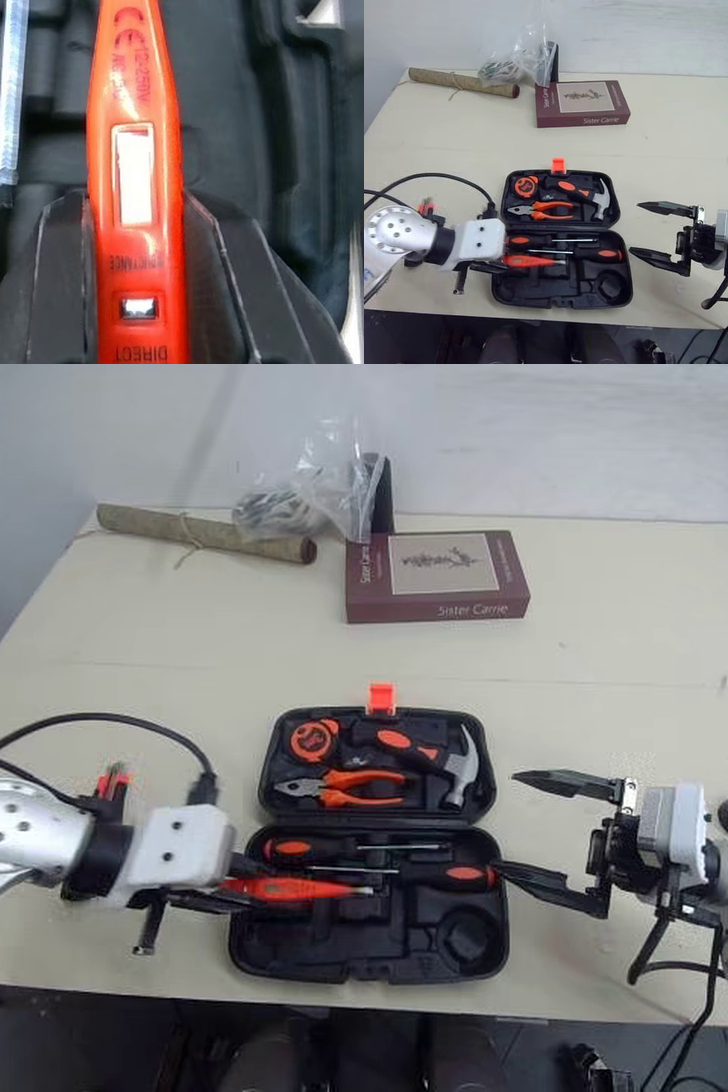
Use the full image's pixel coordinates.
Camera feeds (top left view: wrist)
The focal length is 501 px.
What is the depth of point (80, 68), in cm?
16.3
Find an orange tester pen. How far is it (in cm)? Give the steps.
Position in the image: (135, 216)
Edge pixels: (89, 184), (181, 179)
Size in pixels = √((181 - 89)² + (184 - 179)²) = 92 px
Actual size ≈ 1.7 cm
Depth = focal length × actual size / size in pixels = 501 × 1.7 / 92 = 9.3 cm
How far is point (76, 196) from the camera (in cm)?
9.1
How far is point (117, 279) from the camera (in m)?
0.083
